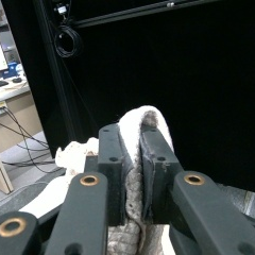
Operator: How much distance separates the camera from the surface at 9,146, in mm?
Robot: It's roughly 1628 mm from the lens.
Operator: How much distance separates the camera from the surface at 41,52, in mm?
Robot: It's roughly 1348 mm from the lens.
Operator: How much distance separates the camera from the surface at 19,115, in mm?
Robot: It's roughly 1627 mm from the lens.
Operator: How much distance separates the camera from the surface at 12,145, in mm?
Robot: It's roughly 1635 mm from the lens.
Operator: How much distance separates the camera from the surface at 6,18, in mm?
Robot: It's roughly 1200 mm from the lens.
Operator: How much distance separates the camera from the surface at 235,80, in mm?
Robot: It's roughly 1003 mm from the lens.
